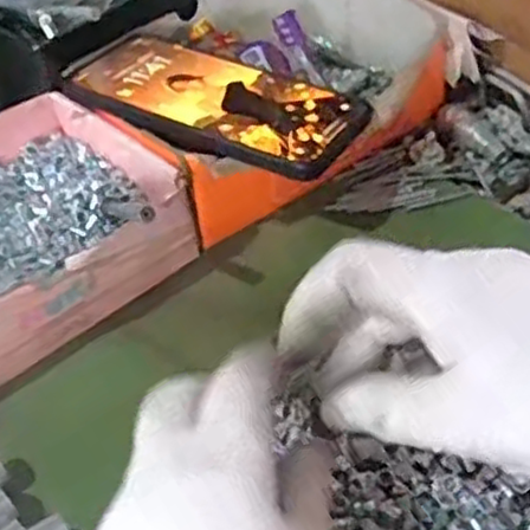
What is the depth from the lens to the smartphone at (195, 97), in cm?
45.8
